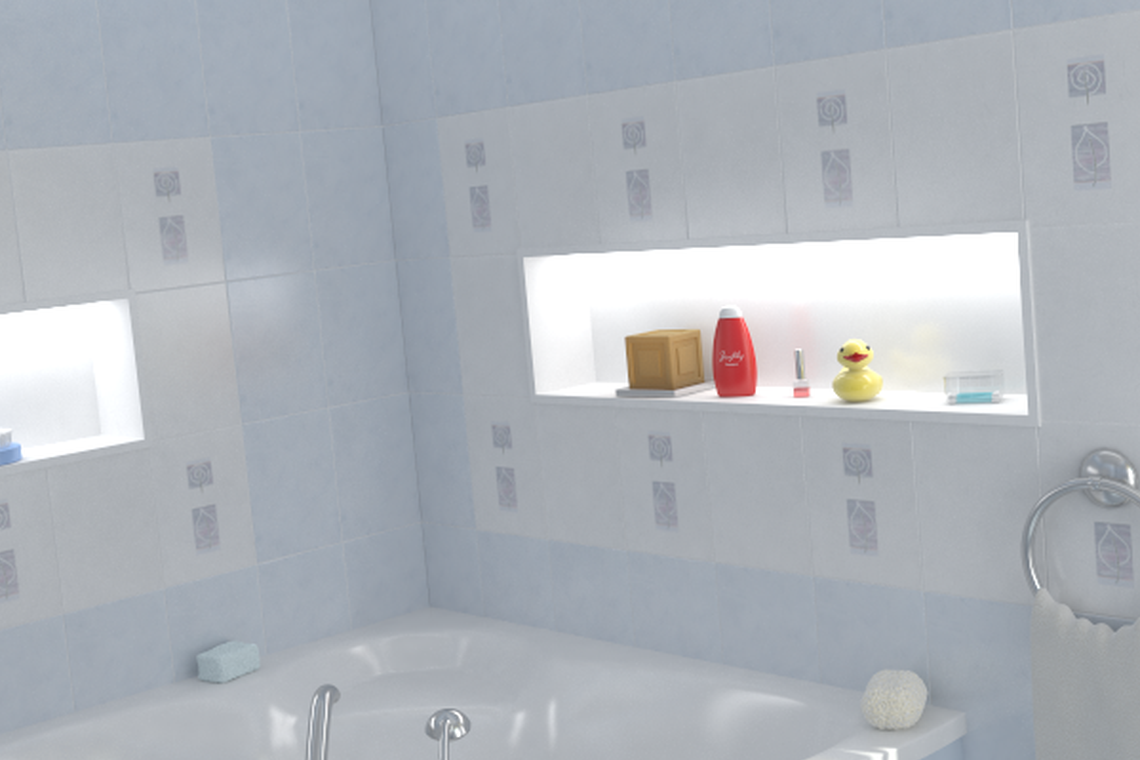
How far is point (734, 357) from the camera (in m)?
3.49
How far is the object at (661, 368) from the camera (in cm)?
369.0
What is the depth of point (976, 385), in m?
3.10
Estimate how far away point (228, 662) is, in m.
3.82
